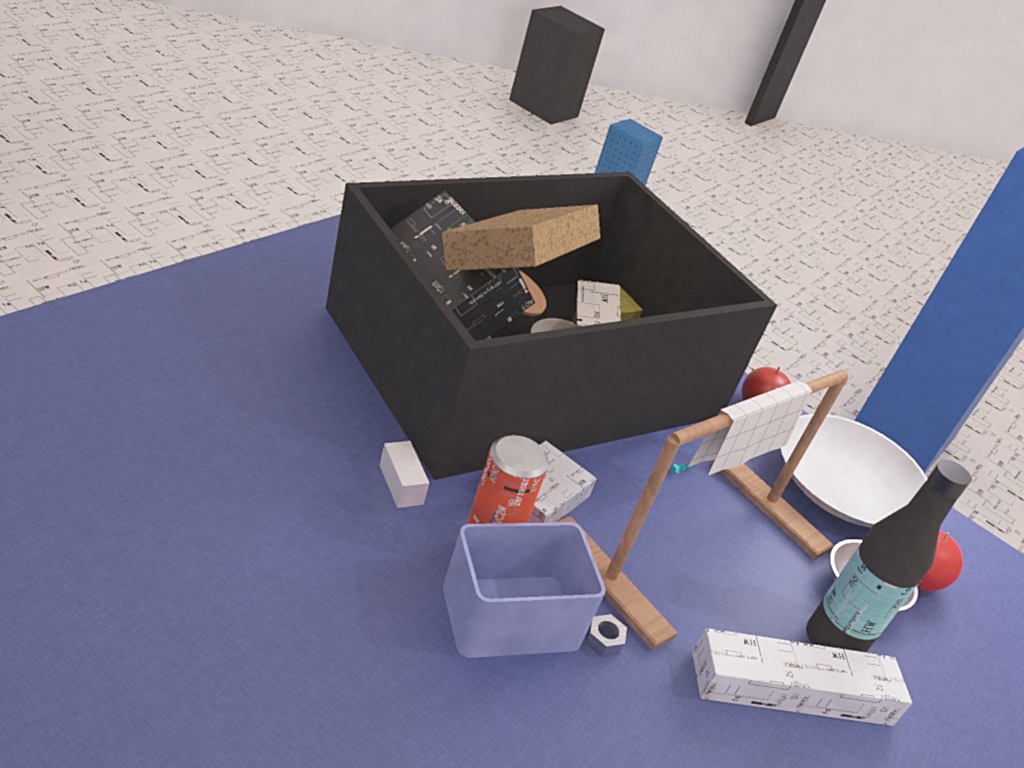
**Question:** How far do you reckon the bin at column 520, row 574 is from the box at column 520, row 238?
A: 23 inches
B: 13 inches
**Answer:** B: 13 inches

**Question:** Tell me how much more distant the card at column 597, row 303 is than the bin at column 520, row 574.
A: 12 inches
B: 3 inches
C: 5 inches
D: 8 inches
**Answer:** A: 12 inches

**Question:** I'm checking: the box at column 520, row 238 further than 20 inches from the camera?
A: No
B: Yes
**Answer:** B: Yes

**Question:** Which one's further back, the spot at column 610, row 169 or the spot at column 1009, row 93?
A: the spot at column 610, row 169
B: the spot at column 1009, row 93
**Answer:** B: the spot at column 1009, row 93

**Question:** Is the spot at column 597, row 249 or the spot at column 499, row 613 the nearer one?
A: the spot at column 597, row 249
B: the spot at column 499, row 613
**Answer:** B: the spot at column 499, row 613

